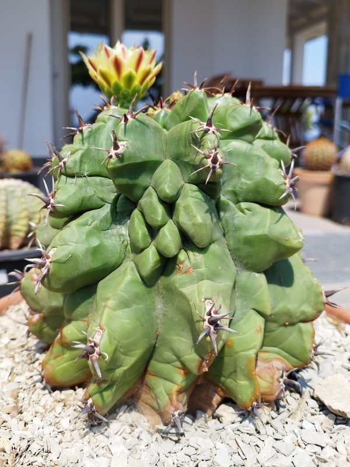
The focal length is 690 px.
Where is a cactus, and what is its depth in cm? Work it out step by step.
Location: (172, 260)
Edges: (140, 53), (178, 424)
Size in pixels = √((178 - 140)² + (424 - 53)²) = 373 px
Physical size ≈ 18.1 cm
Depth = focal length · physical size / size in pixels = 690 · 18.1 / 373 = 33.5 cm
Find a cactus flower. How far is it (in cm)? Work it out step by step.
Location: (122, 71)
Edges: (84, 62), (155, 78)
Size in pixels = √((155 - 84)² + (78 - 62)²) = 73 px
Physical size ≈ 4.0 cm
Depth = focal length · physical size / size in pixels = 690 · 4.0 / 73 = 37.8 cm
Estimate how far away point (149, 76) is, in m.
0.384
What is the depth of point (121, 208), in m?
0.347
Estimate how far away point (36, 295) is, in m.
0.366
